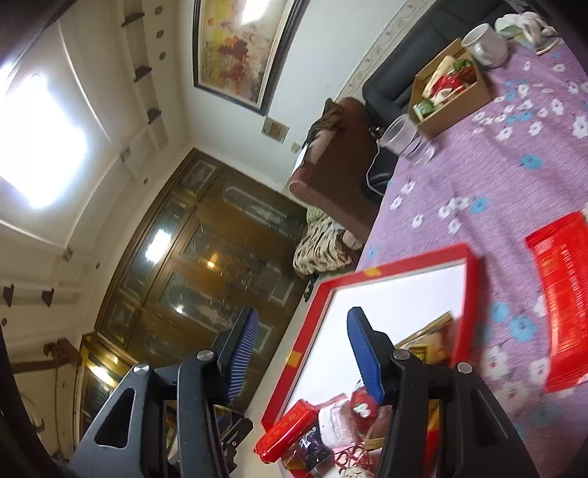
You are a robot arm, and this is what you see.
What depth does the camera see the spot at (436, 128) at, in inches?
Roughly 11.8 in from the viewpoint.

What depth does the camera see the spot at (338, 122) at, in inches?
Roughly 50.6 in from the viewpoint.

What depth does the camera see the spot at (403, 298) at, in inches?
Roughly 8.9 in from the viewpoint.

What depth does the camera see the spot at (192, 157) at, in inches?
Roughly 123.5 in from the viewpoint.

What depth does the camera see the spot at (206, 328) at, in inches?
Roughly 110.4 in from the viewpoint.

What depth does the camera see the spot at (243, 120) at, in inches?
Roughly 91.4 in from the viewpoint.

